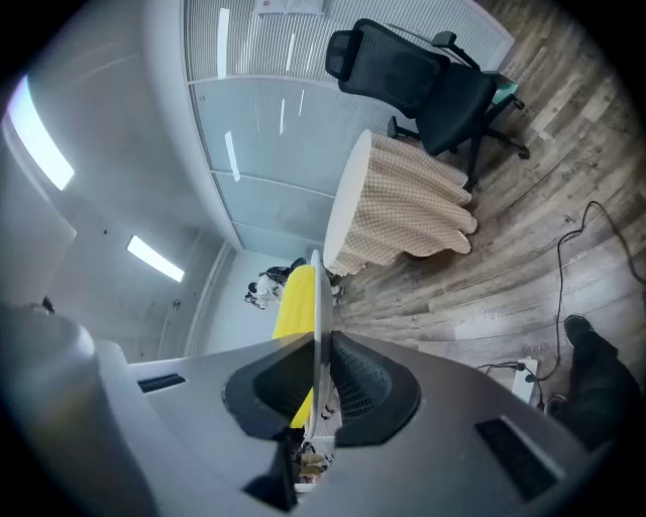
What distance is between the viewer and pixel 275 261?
11.691ft

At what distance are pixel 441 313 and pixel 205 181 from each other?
2.942 metres

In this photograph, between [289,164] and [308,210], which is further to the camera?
[308,210]

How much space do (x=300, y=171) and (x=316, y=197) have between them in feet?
1.285

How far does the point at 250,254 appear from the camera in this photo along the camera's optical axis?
11.590 feet

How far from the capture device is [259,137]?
120.4cm

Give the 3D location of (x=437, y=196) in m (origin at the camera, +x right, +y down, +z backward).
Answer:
(0.551, -0.293, -0.610)

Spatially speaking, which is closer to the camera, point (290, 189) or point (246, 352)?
point (246, 352)

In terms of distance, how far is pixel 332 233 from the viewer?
1.137 meters

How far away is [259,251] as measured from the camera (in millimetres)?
3460

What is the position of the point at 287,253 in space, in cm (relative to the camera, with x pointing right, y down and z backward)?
(-81.1, -6.6, -332.7)

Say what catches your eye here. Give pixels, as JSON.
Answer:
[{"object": "corn", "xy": [291, 304]}, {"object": "plate", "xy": [318, 304]}]

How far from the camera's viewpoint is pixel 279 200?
194.4 cm

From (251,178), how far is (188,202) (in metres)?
1.582

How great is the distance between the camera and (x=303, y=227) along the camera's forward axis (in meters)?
2.406

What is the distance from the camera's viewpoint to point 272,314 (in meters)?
3.151

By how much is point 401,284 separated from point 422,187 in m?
0.894

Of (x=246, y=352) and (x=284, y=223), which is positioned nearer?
(x=246, y=352)
